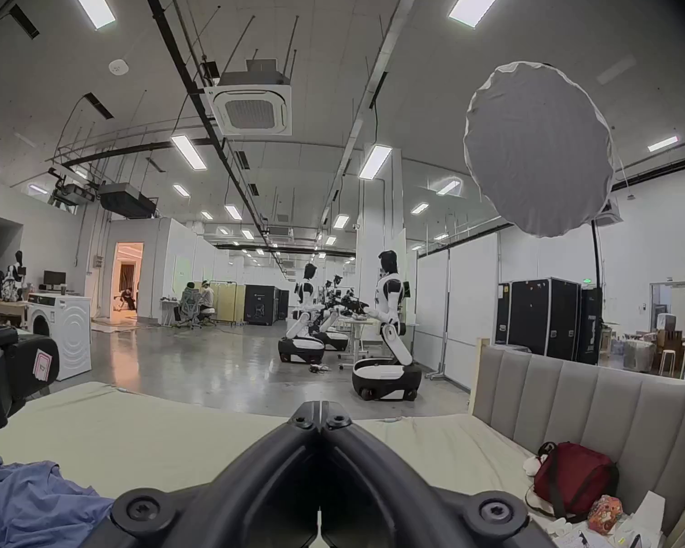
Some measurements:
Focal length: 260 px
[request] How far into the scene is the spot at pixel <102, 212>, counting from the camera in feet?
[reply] approx. 17.2 feet
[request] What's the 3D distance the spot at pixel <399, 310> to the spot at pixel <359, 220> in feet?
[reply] approx. 14.2 feet
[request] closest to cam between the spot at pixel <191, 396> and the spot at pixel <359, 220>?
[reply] the spot at pixel <191, 396>
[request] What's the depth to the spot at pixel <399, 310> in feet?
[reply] approx. 8.4 feet
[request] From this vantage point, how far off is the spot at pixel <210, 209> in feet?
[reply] approx. 26.4 feet
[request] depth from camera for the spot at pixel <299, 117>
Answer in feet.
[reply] approx. 17.4 feet
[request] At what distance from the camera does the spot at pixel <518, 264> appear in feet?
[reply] approx. 22.1 feet
